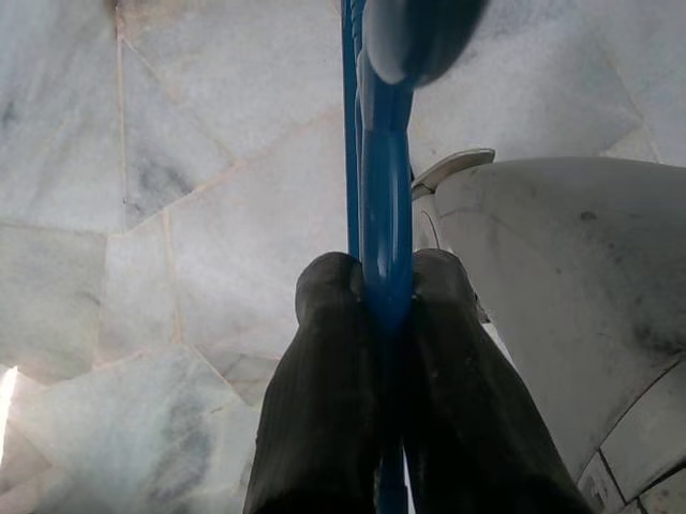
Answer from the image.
- What is the distance between the spot at pixel (x=213, y=358) and the spot at pixel (x=137, y=61), measured point to point? Answer in centimetres. Format: JSON
- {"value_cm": 45.6}
- Now find how far the spot at pixel (x=521, y=395) is from the spot at pixel (x=36, y=81). Answer in centimetres. Format: JSON
- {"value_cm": 75.5}
- I need to know which is nearer the camera, the spot at pixel (x=180, y=434) or the spot at pixel (x=416, y=38). Format: JSON
- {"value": "spot at pixel (x=416, y=38)"}
- quick q: the spot at pixel (x=213, y=358) under 40 centimetres from the cam? Format: JSON
- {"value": false}
- How far off is the spot at pixel (x=482, y=137) from whoever took this picture? Answer in centimetres. Format: JSON
- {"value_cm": 56.1}
- Figure out whether the spot at pixel (x=521, y=395) or the spot at pixel (x=137, y=61) is nearer the camera. Format: JSON
- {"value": "spot at pixel (x=521, y=395)"}
- Range to the spot at pixel (x=36, y=81)? Answer in centimetres. Format: JSON
- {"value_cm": 59.6}
